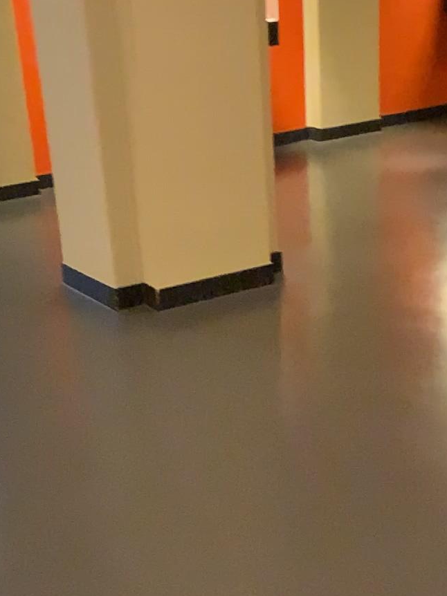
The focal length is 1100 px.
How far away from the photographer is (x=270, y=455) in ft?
10.3

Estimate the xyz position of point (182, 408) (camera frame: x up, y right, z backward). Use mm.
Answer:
(-354, -130, -3506)

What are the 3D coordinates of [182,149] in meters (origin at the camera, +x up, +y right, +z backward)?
(0.59, -0.16, -4.41)

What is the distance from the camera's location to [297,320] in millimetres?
4248

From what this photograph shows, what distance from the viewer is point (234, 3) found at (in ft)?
14.5

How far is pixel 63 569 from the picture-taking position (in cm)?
263

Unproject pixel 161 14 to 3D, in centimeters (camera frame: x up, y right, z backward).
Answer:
(107, -23, -425)

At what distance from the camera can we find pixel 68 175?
4.62 metres

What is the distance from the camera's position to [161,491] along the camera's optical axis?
2977mm

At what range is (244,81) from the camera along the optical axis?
4518 millimetres

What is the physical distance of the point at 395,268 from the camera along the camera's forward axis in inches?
190

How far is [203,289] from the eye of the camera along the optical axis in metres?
4.67
